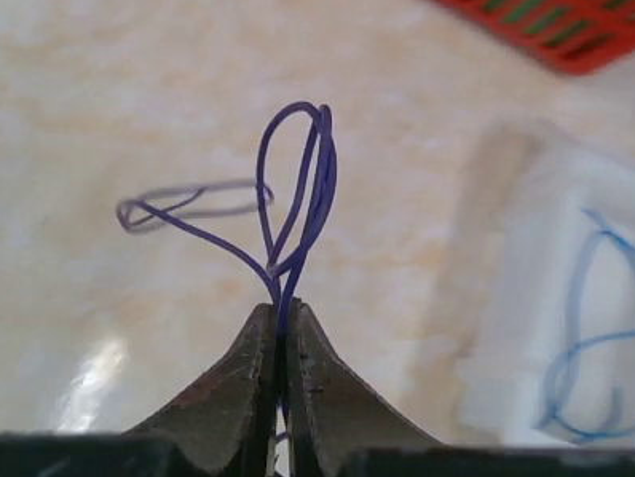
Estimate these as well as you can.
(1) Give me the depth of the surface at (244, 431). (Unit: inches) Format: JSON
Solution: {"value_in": 3.0}
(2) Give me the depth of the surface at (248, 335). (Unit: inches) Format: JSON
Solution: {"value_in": 4.6}
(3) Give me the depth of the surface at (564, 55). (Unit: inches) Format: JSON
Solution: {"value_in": 14.8}
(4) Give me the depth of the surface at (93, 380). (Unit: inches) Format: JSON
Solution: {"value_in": 11.6}
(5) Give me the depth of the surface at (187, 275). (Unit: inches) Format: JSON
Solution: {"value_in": 12.5}
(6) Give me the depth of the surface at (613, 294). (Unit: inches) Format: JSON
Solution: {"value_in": 14.5}
